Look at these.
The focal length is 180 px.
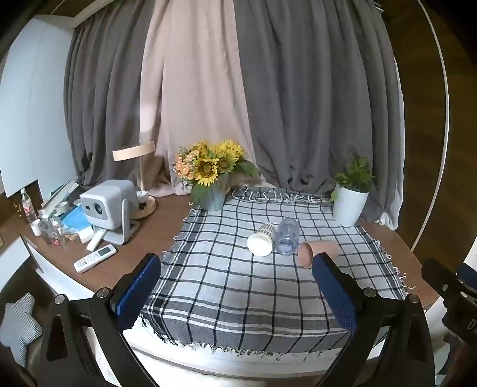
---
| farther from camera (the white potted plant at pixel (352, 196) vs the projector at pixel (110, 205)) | The white potted plant. |
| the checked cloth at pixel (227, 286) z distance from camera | 40.6 centimetres. |
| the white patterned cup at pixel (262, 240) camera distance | 48.9 centimetres. |
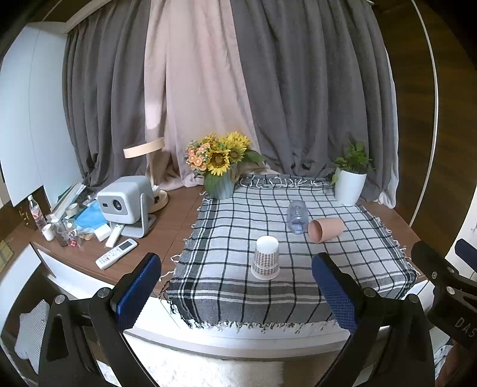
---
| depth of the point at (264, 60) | 57.2 centimetres. |
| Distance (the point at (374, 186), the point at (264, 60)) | 73.0 centimetres. |
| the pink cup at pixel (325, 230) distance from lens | 48.0 centimetres. |
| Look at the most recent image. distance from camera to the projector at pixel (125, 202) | 48.3 centimetres. |
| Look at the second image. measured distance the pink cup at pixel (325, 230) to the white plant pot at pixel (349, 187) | 30.1 centimetres. |
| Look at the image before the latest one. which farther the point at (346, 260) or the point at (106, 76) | The point at (106, 76). |
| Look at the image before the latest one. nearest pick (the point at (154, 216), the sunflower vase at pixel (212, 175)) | The sunflower vase at pixel (212, 175). |
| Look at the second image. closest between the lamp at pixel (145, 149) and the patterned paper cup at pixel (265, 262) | The patterned paper cup. |
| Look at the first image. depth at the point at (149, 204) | 71.7 centimetres. |
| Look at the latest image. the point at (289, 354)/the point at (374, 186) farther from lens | The point at (374, 186). |
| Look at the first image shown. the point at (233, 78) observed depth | 63.4 centimetres. |
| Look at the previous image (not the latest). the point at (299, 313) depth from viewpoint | 32.7 centimetres. |
